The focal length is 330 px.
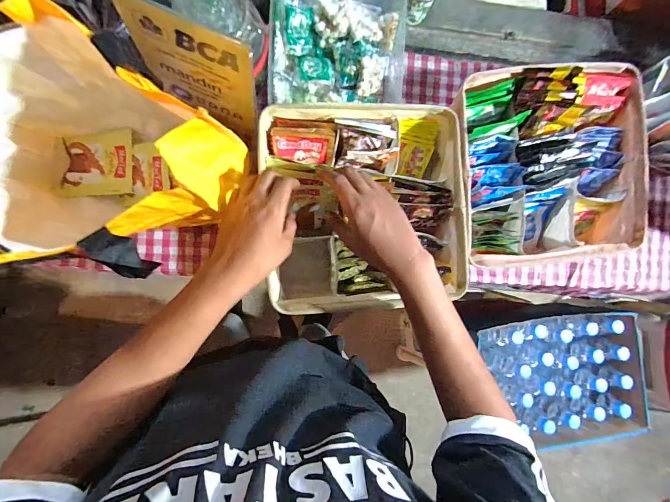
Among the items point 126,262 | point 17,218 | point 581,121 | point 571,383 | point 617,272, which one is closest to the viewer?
point 126,262

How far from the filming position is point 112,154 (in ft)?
1.583

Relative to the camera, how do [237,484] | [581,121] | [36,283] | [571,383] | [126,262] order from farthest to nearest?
[36,283] → [571,383] → [581,121] → [126,262] → [237,484]

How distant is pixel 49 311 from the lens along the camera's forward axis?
50.37 inches

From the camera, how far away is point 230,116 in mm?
494

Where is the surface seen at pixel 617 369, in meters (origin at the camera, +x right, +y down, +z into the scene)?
(0.686, 0.289, 0.810)

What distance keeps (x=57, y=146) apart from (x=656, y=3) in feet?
3.392

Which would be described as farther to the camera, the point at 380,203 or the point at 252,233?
the point at 380,203

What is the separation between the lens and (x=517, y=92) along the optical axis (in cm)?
48.8

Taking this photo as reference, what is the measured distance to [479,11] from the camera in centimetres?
55.0

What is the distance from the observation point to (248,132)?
0.505 m

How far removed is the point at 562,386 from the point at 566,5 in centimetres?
89.1

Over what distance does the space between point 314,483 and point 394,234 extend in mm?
250

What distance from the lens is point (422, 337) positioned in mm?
391

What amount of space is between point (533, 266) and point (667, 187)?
0.284m

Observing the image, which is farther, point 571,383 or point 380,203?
point 571,383

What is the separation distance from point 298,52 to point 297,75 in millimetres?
35

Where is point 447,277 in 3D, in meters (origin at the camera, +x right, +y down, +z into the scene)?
(0.172, 0.040, 0.512)

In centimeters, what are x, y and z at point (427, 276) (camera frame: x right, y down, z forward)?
(10.7, 3.0, 38.8)

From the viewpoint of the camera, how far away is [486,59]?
567 millimetres

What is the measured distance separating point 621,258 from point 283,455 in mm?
669

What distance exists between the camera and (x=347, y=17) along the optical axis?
1.617ft
